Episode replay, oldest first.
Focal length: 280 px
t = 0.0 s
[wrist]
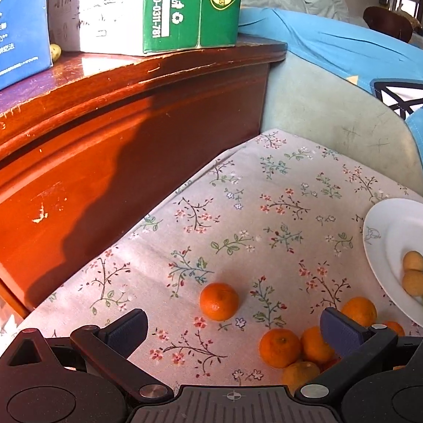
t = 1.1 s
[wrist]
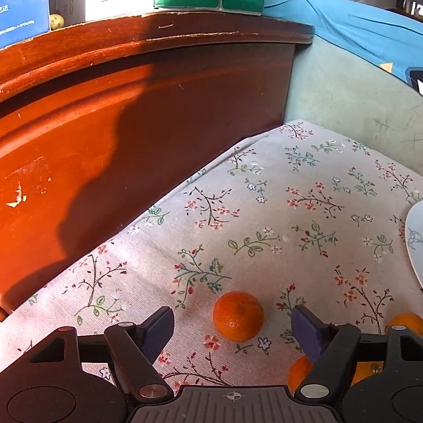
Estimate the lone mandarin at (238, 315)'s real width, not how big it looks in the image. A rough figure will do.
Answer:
About 0.03 m
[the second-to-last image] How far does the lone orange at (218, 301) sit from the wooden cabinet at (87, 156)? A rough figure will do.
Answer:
About 0.16 m
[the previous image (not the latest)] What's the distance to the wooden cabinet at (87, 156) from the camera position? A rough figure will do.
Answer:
About 0.20 m
